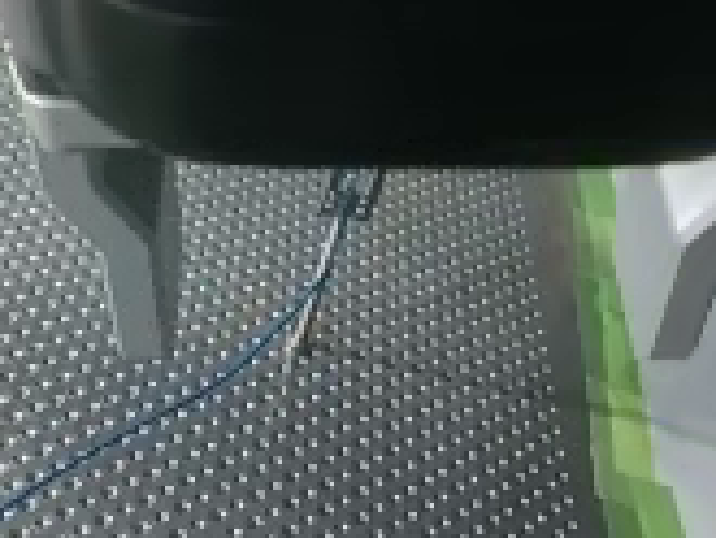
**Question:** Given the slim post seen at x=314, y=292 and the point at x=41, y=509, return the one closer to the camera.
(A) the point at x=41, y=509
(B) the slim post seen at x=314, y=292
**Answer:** (A) the point at x=41, y=509

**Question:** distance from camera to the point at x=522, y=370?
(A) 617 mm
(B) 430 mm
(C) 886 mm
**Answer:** (C) 886 mm

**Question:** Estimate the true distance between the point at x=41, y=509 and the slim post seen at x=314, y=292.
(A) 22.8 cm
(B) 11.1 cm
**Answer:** (A) 22.8 cm

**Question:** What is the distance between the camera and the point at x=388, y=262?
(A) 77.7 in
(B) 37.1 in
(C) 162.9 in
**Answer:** (B) 37.1 in

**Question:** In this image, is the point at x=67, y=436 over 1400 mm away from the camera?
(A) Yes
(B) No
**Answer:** (B) No

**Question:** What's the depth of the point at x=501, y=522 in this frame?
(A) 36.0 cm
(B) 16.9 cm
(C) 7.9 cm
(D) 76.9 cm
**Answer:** (D) 76.9 cm

